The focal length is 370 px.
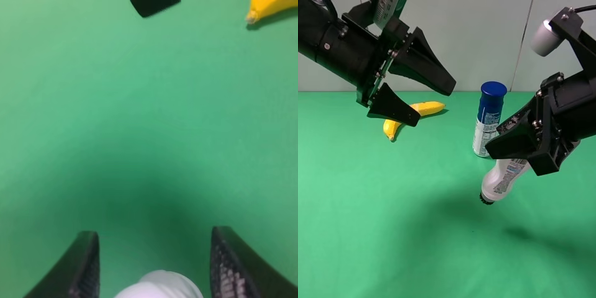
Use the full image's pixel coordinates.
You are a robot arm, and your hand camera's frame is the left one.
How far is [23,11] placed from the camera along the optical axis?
447 mm

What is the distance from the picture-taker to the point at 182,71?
0.385 m

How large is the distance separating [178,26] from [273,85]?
122 millimetres

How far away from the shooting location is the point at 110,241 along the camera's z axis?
315 millimetres

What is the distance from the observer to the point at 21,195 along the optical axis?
13.49 inches

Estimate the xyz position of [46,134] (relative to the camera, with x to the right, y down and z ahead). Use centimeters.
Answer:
(-10.1, -1.4, 36.8)

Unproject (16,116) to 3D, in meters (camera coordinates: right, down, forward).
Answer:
(-0.135, -0.033, 0.381)

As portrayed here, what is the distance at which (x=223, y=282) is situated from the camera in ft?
0.338

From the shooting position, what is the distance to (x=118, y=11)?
432mm

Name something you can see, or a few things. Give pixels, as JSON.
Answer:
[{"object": "bottle", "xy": [160, 287]}]

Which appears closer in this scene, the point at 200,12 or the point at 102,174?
the point at 102,174

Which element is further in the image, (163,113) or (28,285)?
(163,113)

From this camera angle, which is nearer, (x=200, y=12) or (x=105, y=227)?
(x=105, y=227)

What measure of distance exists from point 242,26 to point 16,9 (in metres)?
0.264

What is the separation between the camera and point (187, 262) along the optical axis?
0.990 feet

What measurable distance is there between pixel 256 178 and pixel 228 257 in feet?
0.794

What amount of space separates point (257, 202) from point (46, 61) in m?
0.263

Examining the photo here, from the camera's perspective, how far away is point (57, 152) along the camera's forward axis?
14.11 inches
